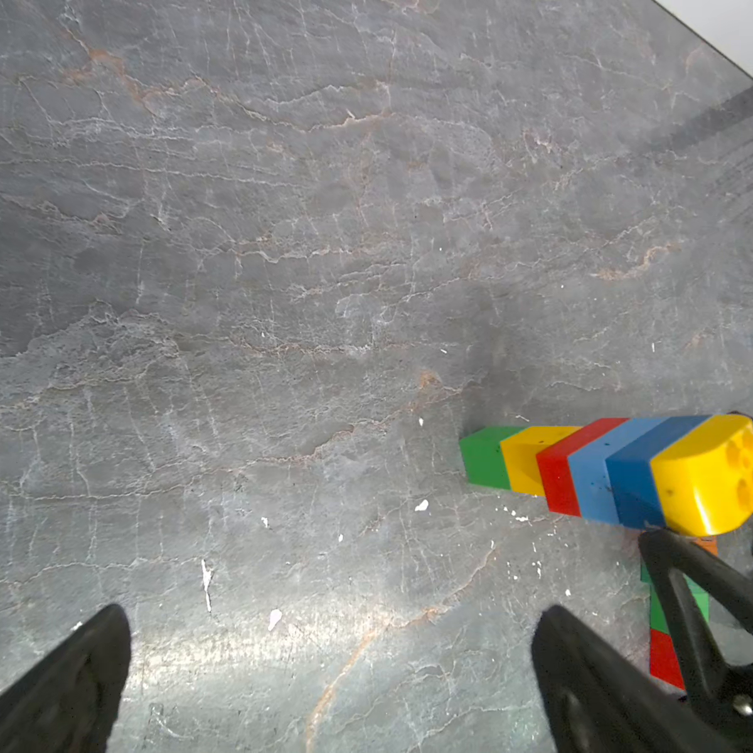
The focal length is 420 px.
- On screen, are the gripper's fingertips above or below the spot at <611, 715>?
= above
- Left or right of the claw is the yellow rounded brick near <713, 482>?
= right
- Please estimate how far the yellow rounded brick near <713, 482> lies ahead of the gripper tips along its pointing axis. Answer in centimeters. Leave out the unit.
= 7.4
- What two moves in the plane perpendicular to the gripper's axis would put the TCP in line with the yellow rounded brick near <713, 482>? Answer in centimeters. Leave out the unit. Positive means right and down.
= [15.5, 2.4]
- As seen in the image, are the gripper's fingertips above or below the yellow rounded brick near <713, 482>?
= below
